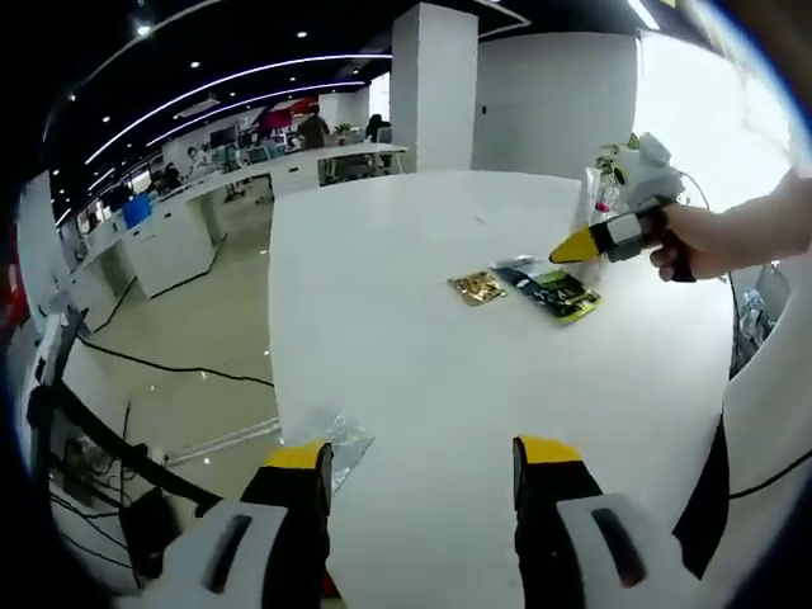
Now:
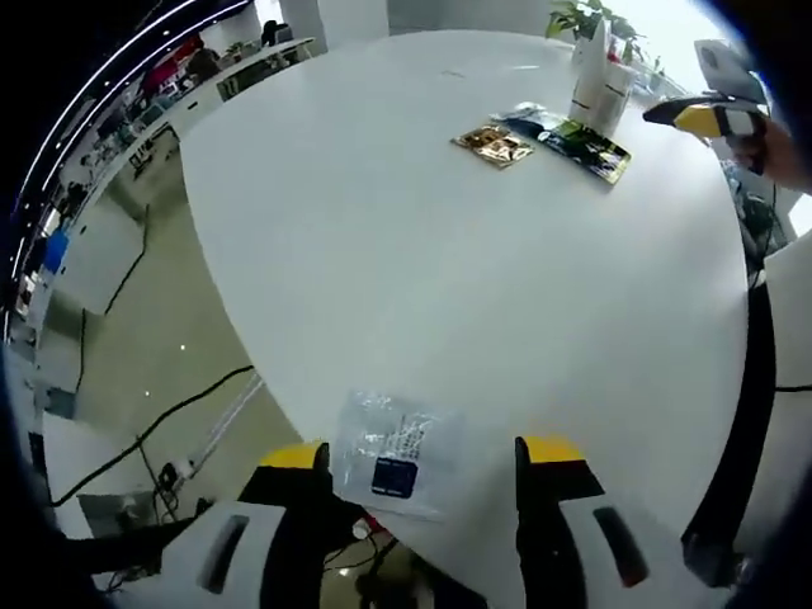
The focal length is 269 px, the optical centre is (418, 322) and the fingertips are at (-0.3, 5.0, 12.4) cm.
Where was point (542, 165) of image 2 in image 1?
[509, 306]
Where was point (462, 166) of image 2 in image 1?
[443, 301]
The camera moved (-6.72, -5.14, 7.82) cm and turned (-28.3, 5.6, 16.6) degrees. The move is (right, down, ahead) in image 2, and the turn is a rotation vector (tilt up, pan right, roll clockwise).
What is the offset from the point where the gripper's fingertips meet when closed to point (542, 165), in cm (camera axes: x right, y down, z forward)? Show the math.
Match in image 1: (509, 306)
Lens distortion: too large to triangulate
Depth by eye: about 20.5 cm
Right of the camera: about 11.9 cm
Down from the camera: about -15.0 cm
Offset = (right, down, depth) - fingertips = (11.9, -15.0, 20.5) - (-0.3, 5.0, 12.4) = (12.2, -20.0, 8.1) cm
Between the fingers? no
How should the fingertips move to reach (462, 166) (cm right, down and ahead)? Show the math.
Match in image 1: (443, 301)
Lens distortion: too large to triangulate
Depth by eye: about 20.4 cm
Right of the camera: about 3.9 cm
Down from the camera: about -13.6 cm
Offset = (right, down, depth) - fingertips = (3.9, -13.6, 20.4) - (-0.3, 5.0, 12.4) = (4.2, -18.6, 8.0) cm
Between the fingers? no
